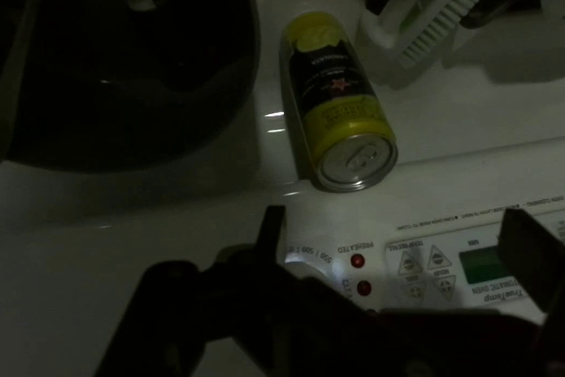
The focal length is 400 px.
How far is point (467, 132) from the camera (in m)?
0.399
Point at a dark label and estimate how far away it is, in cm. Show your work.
Pixel: (326, 72)
Opposite edges: (292, 83), (357, 61)
Apparent size = √((357 - 292)² + (83 - 61)²) = 69 px
True size ≈ 4.8 cm
Distance from the camera = focal length × true size / apparent size = 400 × 4.8 / 69 = 27.8 cm
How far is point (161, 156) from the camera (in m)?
0.220
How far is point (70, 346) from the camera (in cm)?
23.3
